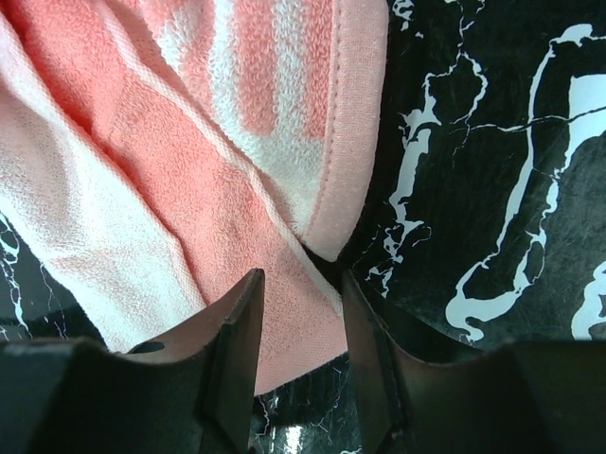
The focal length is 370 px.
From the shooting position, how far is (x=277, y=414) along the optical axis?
197 millimetres

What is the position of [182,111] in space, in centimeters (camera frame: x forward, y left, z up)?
(13.2, 4.5, 4.3)

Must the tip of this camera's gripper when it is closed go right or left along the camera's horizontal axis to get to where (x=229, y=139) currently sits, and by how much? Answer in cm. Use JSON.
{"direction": "left", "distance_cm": 2.6}

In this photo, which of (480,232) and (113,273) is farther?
(113,273)

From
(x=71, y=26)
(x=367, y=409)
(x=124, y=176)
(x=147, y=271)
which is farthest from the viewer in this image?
(x=147, y=271)

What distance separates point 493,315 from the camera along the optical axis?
13.4cm

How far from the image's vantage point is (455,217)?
128mm

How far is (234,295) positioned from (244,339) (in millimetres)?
17

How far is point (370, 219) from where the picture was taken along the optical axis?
0.462 feet

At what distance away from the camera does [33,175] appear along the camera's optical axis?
0.170 meters

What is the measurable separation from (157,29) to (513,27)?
0.101 meters

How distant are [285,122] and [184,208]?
0.239 feet

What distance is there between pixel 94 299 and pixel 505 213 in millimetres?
202

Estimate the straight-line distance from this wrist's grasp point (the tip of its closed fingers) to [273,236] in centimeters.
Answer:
2.1

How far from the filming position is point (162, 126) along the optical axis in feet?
0.457

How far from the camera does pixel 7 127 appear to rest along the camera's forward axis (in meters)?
0.156

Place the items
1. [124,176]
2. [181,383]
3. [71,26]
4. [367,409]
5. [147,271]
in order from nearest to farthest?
1. [181,383]
2. [367,409]
3. [71,26]
4. [124,176]
5. [147,271]

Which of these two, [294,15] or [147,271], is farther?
[147,271]

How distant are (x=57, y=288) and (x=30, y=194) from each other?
9.2 centimetres

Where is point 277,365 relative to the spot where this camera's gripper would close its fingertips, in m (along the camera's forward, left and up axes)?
(0.029, 0.012, -0.046)

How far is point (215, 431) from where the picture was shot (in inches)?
2.78

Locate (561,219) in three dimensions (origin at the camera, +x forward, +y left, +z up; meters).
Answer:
(0.116, -0.081, 0.004)

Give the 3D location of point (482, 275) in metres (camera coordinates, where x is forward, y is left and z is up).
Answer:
(0.131, -0.062, -0.016)

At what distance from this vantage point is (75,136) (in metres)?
0.143

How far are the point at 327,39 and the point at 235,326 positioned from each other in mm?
78

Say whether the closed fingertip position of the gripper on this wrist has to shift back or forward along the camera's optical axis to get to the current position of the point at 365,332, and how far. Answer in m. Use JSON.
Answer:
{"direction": "back", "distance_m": 0.055}

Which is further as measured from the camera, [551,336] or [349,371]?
[349,371]
